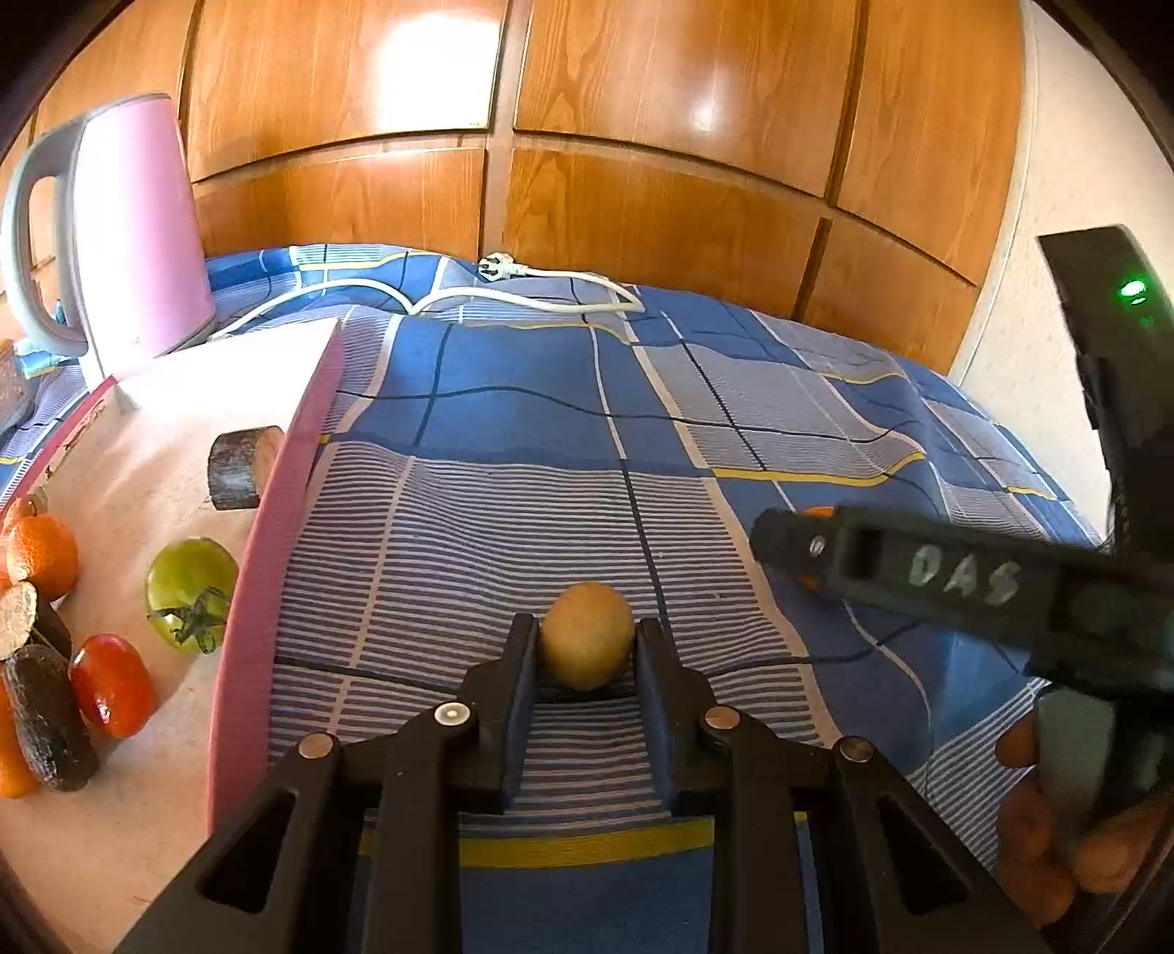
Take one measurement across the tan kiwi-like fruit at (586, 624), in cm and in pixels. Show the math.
Physical size ≈ 2.9 cm
Endpoints: (586, 582), (586, 691)
Size in the image = 691 − 582 = 109 px
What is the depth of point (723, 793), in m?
0.060
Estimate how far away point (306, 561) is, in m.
0.131
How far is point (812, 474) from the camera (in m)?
0.221
